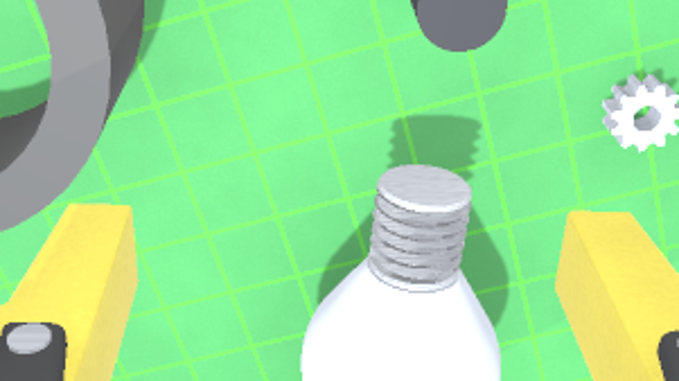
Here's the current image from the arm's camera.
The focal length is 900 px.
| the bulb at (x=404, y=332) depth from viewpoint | 241 millimetres |
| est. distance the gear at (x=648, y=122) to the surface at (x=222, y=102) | 122 millimetres |
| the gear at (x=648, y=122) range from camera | 262 millimetres |
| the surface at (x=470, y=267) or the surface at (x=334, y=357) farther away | the surface at (x=470, y=267) |
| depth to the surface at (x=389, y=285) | 244 millimetres |
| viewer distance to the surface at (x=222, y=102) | 259 millimetres |
